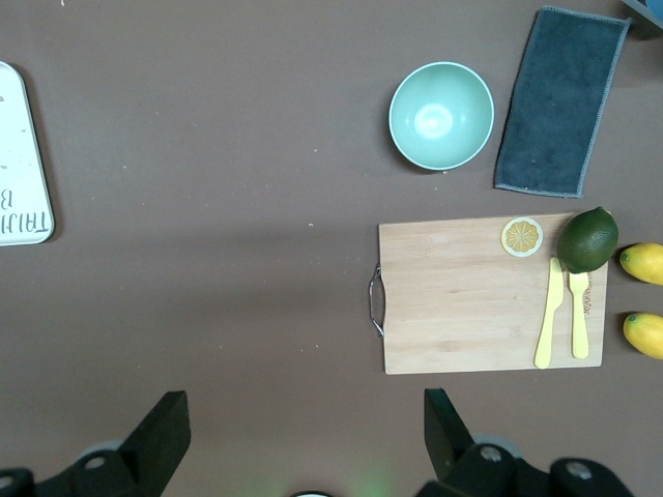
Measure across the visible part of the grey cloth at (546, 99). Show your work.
Actual size ≈ 12.4 cm
Opposite edges: (514, 90), (601, 114)
Size in pixels = √((601 - 514)² + (114 - 90)²) = 90 px
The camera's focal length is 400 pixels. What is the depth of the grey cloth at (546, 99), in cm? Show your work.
Depth = focal length × actual size / size in pixels = 400 × 12.4 / 90 = 55.1 cm
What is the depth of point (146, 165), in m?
0.592
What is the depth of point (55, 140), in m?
0.593
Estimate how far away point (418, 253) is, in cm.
59.2
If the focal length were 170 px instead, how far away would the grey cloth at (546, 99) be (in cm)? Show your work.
Depth = focal length × actual size / size in pixels = 170 × 12.4 / 90 = 23.4 cm
